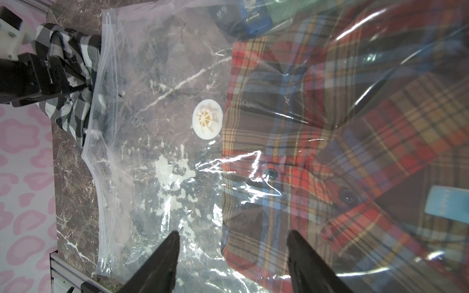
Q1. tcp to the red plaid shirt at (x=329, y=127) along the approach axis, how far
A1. About 0.075 m

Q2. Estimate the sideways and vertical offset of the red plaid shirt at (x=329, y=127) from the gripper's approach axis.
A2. 0.085 m right, then 0.038 m up

